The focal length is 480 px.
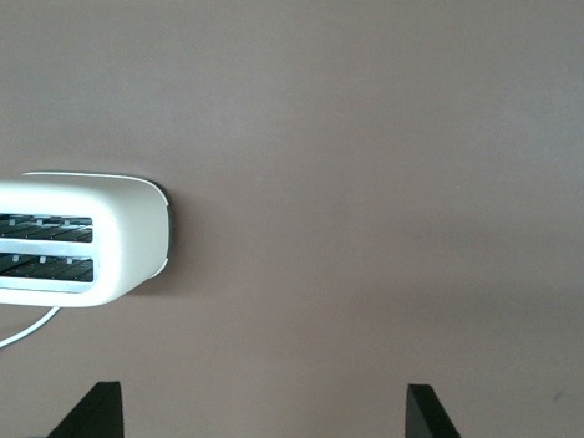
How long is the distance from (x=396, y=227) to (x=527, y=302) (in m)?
0.200

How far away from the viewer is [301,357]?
0.655 m

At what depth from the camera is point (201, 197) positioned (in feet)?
2.086

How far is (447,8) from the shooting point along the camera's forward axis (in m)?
0.588

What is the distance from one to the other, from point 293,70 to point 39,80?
33.2 centimetres

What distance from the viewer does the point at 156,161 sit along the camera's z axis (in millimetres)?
633

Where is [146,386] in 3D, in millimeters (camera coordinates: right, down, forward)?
(-206, 237, 674)

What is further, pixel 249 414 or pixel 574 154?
pixel 249 414

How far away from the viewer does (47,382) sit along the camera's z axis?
0.683 m

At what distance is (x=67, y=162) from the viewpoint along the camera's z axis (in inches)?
25.23

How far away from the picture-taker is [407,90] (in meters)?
0.603

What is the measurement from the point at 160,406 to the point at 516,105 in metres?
0.623

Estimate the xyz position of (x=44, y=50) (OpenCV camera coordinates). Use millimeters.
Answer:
(-320, -218, 625)

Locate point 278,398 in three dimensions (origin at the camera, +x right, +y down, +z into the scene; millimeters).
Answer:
(-19, 250, 664)

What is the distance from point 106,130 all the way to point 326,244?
325mm

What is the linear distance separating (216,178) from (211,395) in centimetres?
30.2

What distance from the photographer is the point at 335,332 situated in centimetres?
64.7

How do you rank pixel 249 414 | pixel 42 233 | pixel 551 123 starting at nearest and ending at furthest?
1. pixel 42 233
2. pixel 551 123
3. pixel 249 414

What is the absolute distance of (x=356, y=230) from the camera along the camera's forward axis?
0.629 m

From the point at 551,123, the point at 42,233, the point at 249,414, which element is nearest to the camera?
the point at 42,233

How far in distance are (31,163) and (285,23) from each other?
0.382m

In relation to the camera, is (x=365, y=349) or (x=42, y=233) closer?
(x=42, y=233)
